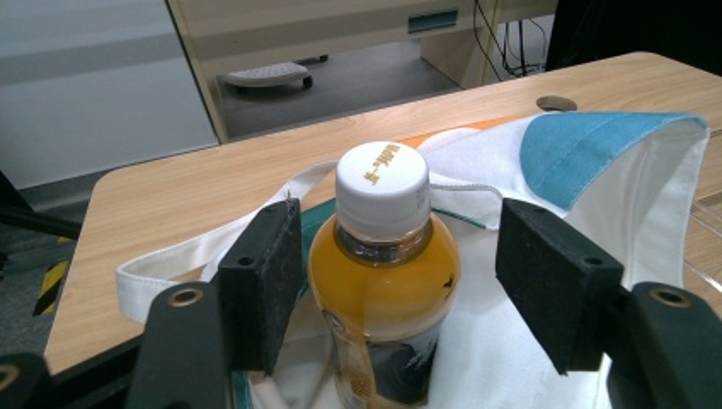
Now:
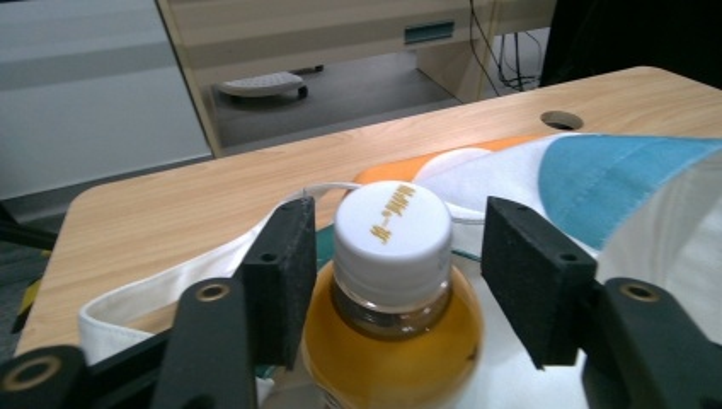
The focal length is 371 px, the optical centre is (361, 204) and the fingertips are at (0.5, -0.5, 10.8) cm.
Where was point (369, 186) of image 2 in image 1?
[364, 145]
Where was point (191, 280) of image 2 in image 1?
[208, 251]
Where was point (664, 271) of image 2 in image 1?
[633, 234]
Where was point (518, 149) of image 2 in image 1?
[504, 126]
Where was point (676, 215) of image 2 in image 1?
[643, 183]
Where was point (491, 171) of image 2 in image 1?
[480, 147]
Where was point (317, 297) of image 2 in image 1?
[320, 242]
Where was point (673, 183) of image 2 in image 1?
[640, 154]
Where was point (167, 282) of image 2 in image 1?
[188, 250]
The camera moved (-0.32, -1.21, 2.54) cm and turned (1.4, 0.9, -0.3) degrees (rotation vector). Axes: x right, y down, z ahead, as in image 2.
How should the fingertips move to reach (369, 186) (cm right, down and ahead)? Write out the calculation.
In image 1: (364, 145)
Lens distortion: small
Without the rotation = (364, 145) rotated by (-1.4, -0.9, 0.3) degrees = (358, 154)
Shift in y = 154 - 186 = -32 px
Pixels from centre = 154 - 204 = -50 px
Depth = (focal length × move down - pixels from centre × move ahead) / shift = (371 × (-1.21) - (-50) × 2.54) / (-32) = (-448.91 - (-127)) / (-32) = -321.91 / (-32) = 10.1 cm
Right of the camera = (x - centre x) × depth / focal length = (369 - 361) × 10.1 / 371 = 0.2 cm
Down from the camera = (y - centre y) × depth / focal length = (186 - 204) × 10.1 / 371 = -0.5 cm
Offset = (right, down, depth) - fingertips = (0.2, -0.5, 10.1) - (0.5, -0.5, 10.8) = (-0.3, 0.0, -0.7) cm
If I closed now, would that point be between the fingertips? yes
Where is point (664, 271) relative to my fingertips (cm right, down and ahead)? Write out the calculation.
In image 1: (633, 234)
Lens distortion: small
Without the rotation = (633, 234) rotated by (-1.4, -0.9, 0.3) degrees = (625, 244)
Shift in x = 625 - 664 = -39 px
Pixels from centre = 625 - 361 = 264 px
Depth = (focal length × move right - pixels from centre × move ahead) / shift = (371 × (-0.32) - 264 × 2.54) / (-39) = (-118.72 - 670.56) / (-39) = -789.28 / (-39) = 20.2 cm
Right of the camera ≈ 16.7 cm
Down from the camera ≈ 3.7 cm
Offset = (right, down, depth) - fingertips = (16.7, 3.7, 20.2) - (0.5, -0.5, 10.8) = (16.2, 4.2, 9.4) cm
If I closed now, would that point be between the fingertips? no
